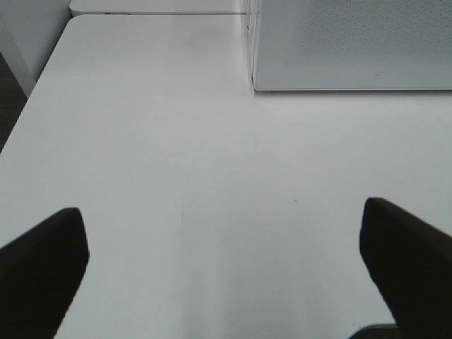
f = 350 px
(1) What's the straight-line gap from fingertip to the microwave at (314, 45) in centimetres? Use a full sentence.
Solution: Distance from the claw tips to the microwave is estimated at 41.5 cm.
